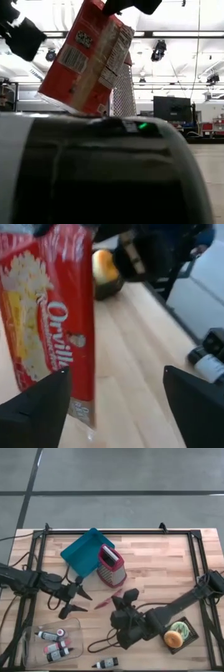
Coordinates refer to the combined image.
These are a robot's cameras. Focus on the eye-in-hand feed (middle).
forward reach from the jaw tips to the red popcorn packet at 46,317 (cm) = 5.8
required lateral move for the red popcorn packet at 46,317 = left
